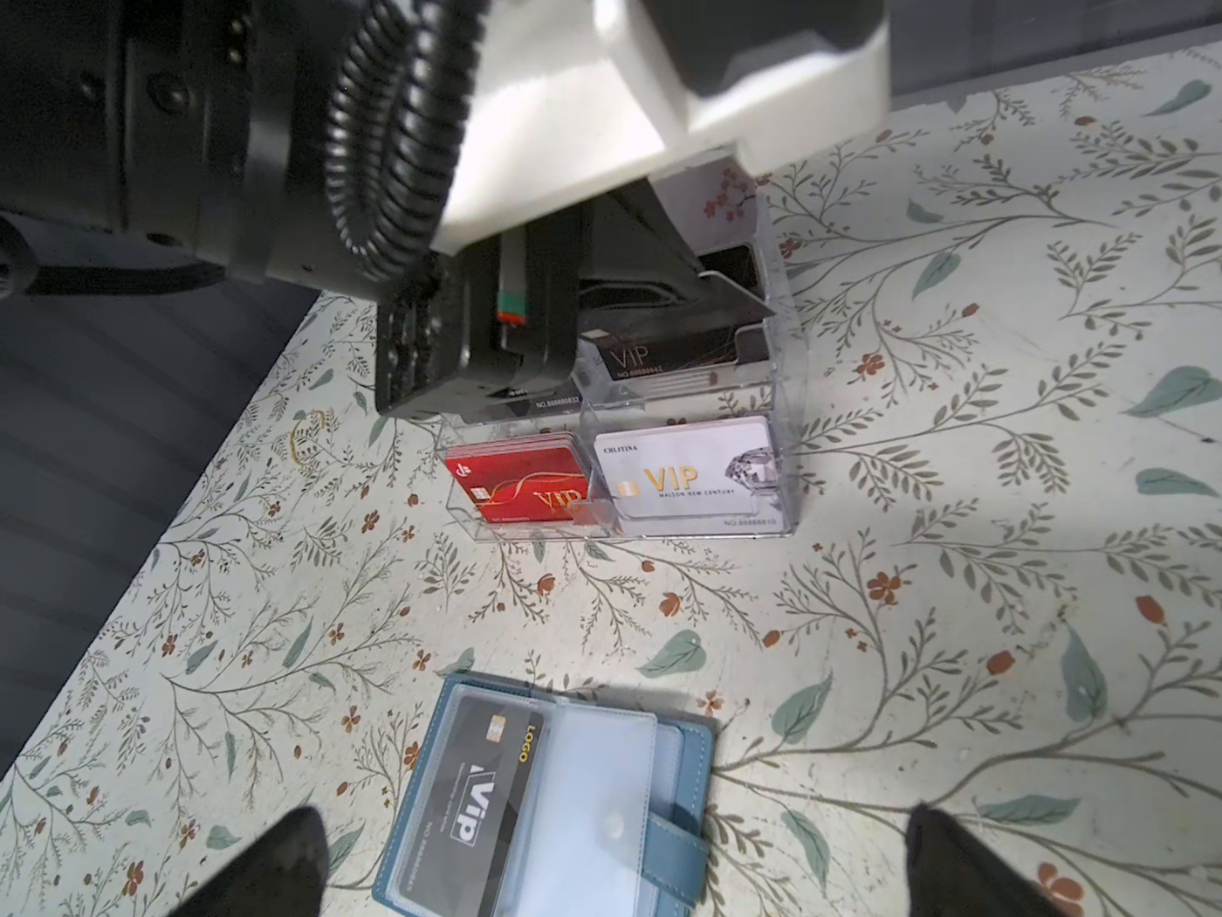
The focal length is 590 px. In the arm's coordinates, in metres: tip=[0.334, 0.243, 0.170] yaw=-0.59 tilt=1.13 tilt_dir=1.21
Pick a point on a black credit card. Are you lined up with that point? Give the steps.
Black credit card: at (471, 809)
Going straight down, the gripper lands at: (801, 898)
Gap right in the picture ≈ -0.143 m
Gap up in the picture ≈ 0.036 m
Picture right, in the arm's axes = (cos(yaw), sin(yaw)) = (cos(-0.59), sin(-0.59)) = (0.831, -0.556)
Picture up, in the arm's axes = (-sin(yaw), cos(yaw)) = (0.556, 0.831)
Move = gap right * picture right + gap up * picture up = -0.143 * (0.831, -0.556) + 0.036 * (0.556, 0.831) = (-0.099, 0.109) m
New position = tip + move = (0.334, 0.243) + (-0.099, 0.109) = (0.235, 0.352) m
Distance to move = sqrt((-0.099)^2 + 0.109^2) = 0.147 m
Lined up (within 0.02 m)? 0.147 >= 0.02, so no
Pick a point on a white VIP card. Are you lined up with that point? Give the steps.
White VIP card: at (681, 473)
Going straight down, the gripper lands at: (801, 898)
Gap right in the picture ≈ -0.021 m
Gap up in the picture ≈ 0.161 m
Picture right, in the arm's axes = (cos(yaw), sin(yaw)) = (cos(-0.59), sin(-0.59)) = (0.831, -0.556)
Picture up, in the arm's axes = (-sin(yaw), cos(yaw)) = (0.556, 0.831)
Move = gap right * picture right + gap up * picture up = -0.021 * (0.831, -0.556) + 0.161 * (0.556, 0.831) = (0.072, 0.145) m
New position = tip + move = (0.334, 0.243) + (0.072, 0.145) = (0.406, 0.388) m
Distance to move = sqrt(0.072^2 + 0.145^2) = 0.162 m
Lined up (within 0.02 m)? 0.162 >= 0.02, so no
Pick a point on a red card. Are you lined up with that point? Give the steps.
Red card: at (518, 485)
Going straight down, the gripper lands at: (801, 898)
Gap right in the picture ≈ -0.114 m
Gap up in the picture ≈ 0.184 m
Picture right, in the arm's axes = (cos(yaw), sin(yaw)) = (cos(-0.59), sin(-0.59)) = (0.831, -0.556)
Picture up, in the arm's axes = (-sin(yaw), cos(yaw)) = (0.556, 0.831)
Move = gap right * picture right + gap up * picture up = -0.114 * (0.831, -0.556) + 0.184 * (0.556, 0.831) = (0.008, 0.216) m
New position = tip + move = (0.334, 0.243) + (0.008, 0.216) = (0.342, 0.459) m
Distance to move = sqrt(0.008^2 + 0.216^2) = 0.216 m
Lined up (within 0.02 m)? 0.216 >= 0.02, so no
